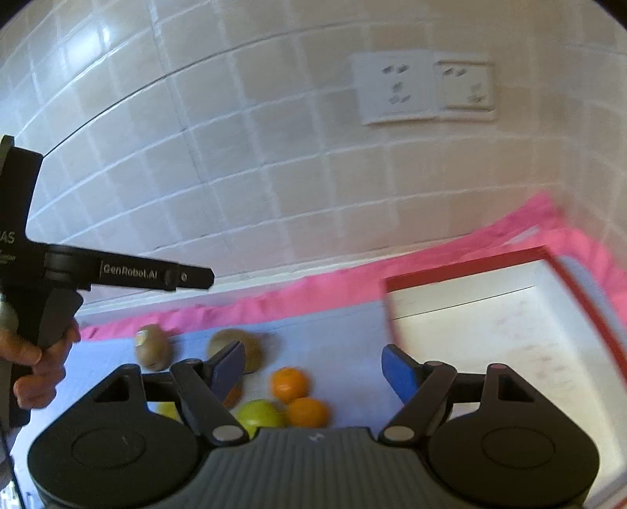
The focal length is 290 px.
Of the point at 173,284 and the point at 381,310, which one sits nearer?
the point at 173,284

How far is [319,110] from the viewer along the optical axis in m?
0.287

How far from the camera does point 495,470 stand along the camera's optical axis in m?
0.039

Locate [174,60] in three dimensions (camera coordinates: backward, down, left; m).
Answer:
(-0.238, -0.249, 0.162)

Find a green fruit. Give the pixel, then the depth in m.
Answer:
(259, 415), 0.247 m

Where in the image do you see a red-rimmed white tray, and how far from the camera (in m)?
(470,266), 0.296 m

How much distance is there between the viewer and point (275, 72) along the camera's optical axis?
258mm

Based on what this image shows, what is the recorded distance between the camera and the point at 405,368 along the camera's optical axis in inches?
3.98

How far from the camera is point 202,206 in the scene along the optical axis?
36.3 cm

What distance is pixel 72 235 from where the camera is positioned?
0.378m

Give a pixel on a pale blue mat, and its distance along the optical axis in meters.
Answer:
(345, 341), 0.336 meters

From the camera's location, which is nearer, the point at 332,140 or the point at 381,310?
the point at 332,140

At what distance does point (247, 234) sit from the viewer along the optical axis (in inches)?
15.42

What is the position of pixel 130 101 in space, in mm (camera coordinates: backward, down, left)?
(-262, -220, 231)

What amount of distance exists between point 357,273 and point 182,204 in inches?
10.04

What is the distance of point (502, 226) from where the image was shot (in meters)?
0.364

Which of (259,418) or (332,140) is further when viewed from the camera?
(332,140)

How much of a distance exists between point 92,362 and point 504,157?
683 mm

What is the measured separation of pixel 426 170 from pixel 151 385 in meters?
0.357

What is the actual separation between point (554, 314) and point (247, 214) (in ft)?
1.363
